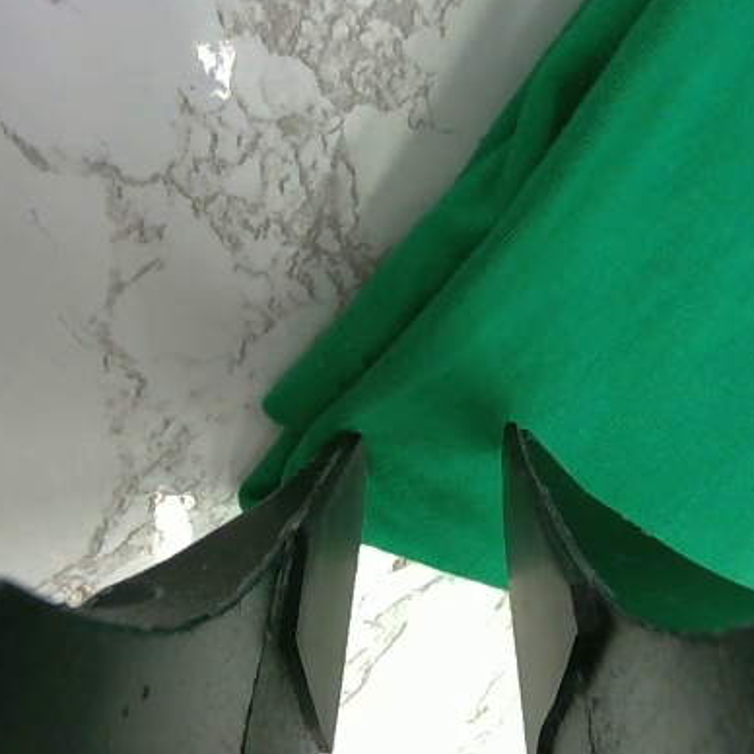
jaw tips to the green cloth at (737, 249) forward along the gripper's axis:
0.04 m
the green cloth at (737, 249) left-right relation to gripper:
Right
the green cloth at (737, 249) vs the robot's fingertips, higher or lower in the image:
Higher
